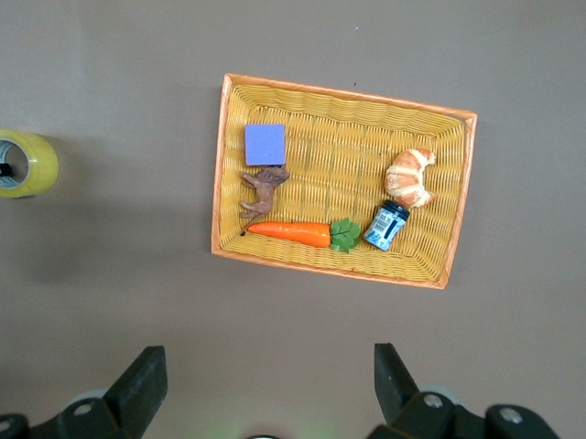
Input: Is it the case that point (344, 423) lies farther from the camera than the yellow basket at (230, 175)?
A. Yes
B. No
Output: A
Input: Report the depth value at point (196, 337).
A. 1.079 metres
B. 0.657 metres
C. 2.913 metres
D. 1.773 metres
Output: B
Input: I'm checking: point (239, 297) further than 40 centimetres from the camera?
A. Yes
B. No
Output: A
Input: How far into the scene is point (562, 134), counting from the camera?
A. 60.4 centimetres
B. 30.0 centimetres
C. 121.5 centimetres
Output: A
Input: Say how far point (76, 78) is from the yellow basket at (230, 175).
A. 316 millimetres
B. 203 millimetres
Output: A
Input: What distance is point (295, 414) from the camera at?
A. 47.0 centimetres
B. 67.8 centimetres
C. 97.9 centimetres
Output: B
